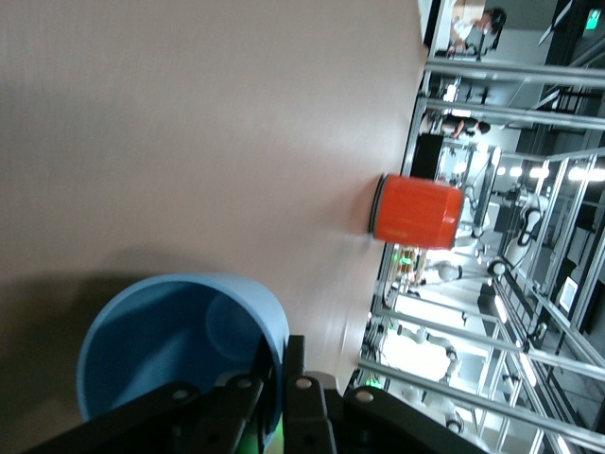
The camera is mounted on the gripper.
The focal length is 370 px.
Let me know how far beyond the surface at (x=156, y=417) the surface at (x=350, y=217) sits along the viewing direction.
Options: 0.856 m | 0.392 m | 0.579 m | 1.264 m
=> 0.579 m
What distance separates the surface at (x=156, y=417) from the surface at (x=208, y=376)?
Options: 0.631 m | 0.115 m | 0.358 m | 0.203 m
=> 0.115 m
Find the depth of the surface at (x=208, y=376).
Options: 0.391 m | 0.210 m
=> 0.210 m
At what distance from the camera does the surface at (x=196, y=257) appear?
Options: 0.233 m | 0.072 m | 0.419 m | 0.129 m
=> 0.233 m
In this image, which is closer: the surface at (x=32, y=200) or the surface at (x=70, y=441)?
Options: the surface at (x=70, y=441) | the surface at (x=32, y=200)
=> the surface at (x=70, y=441)
